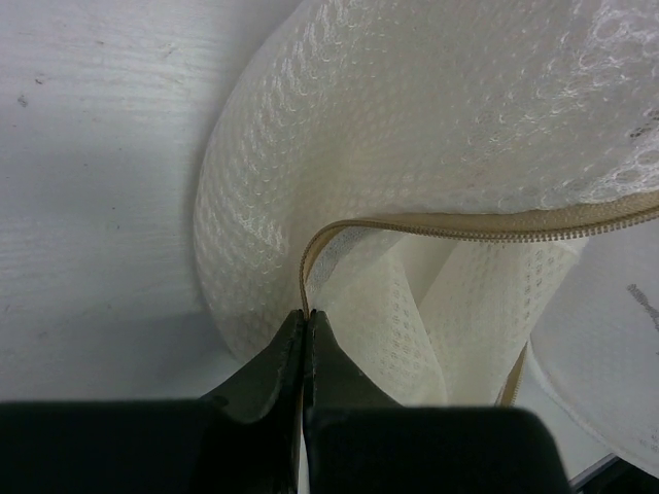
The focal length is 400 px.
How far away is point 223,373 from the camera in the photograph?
0.501 ft

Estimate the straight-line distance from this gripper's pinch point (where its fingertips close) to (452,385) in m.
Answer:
0.07

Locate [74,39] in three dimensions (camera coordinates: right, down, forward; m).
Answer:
(-0.070, -0.057, 0.107)

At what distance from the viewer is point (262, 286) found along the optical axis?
0.14 metres

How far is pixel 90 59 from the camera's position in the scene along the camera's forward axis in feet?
0.36

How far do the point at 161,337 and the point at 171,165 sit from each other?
0.192 ft

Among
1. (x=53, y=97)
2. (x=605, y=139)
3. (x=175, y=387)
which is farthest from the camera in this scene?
(x=175, y=387)

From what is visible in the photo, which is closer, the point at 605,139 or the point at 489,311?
the point at 605,139

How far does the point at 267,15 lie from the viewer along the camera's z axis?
130 millimetres

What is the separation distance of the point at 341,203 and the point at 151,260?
6.5 cm

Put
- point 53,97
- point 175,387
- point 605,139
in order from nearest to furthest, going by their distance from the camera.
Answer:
1. point 605,139
2. point 53,97
3. point 175,387

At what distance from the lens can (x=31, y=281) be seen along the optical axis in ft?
0.38

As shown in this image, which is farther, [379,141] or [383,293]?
[383,293]

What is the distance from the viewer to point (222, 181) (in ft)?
0.42

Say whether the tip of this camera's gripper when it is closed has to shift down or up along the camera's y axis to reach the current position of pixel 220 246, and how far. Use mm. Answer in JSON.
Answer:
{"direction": "up", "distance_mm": 26}

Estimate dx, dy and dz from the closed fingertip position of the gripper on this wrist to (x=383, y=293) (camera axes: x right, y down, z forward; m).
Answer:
(0.026, -0.008, 0.001)

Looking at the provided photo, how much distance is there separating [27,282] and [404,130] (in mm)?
117

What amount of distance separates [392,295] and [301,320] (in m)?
0.04

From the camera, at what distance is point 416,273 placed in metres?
0.17

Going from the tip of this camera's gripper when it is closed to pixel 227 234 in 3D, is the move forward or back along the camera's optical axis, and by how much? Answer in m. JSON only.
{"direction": "back", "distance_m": 0.018}

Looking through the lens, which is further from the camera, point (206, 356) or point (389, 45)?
point (206, 356)

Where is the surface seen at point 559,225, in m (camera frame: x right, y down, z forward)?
(0.049, -0.005, 0.088)

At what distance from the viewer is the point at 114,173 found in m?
0.12

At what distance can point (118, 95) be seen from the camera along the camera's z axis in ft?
0.38

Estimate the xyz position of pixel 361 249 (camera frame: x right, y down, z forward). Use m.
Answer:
(0.008, 0.000, 0.126)

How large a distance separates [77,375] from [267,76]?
11.2cm

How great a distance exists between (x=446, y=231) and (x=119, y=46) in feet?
0.34
